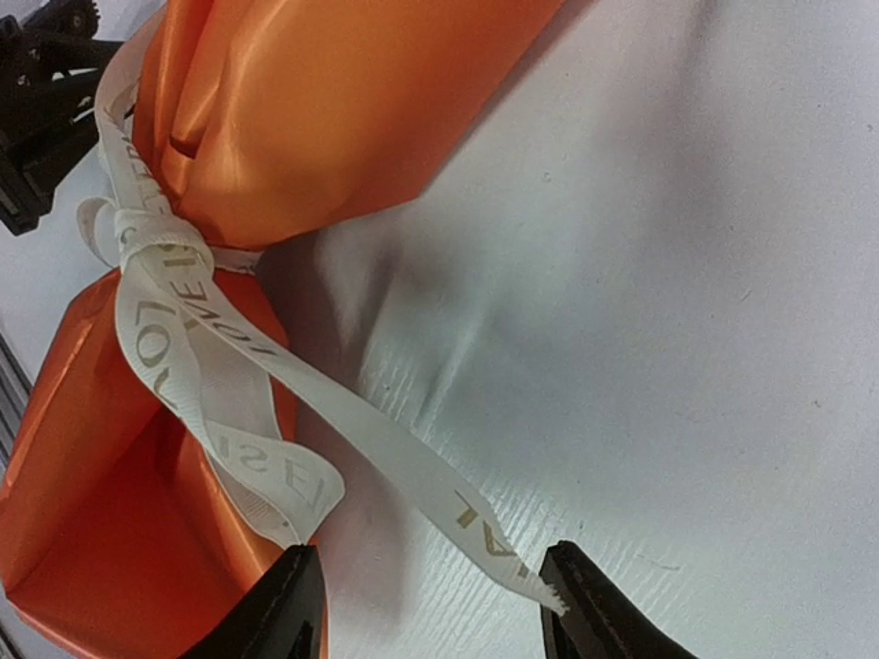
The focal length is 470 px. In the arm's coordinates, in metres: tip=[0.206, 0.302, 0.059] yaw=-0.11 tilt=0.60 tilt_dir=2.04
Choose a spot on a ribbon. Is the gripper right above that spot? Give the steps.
Ribbon: at (192, 323)
Where the gripper would land: (502, 485)
Error right in the picture ≈ -0.056 m
Error up in the picture ≈ 0.053 m
Picture right, in the arm's axes = (cos(yaw), sin(yaw)) = (cos(-0.11), sin(-0.11)) = (0.994, -0.110)
Picture up, in the arm's axes = (-sin(yaw), cos(yaw)) = (0.110, 0.994)
Move = error right × picture right + error up × picture up = -0.056 × (0.994, -0.110) + 0.053 × (0.110, 0.994) = (-0.050, 0.059) m
Goal = tip + move = (0.206, 0.302) + (-0.050, 0.059) = (0.156, 0.361) m
Length of the move = √((-0.050)² + 0.059²) = 0.077 m
Lined up (within 0.02 m)? 0.077 ≥ 0.02, so no
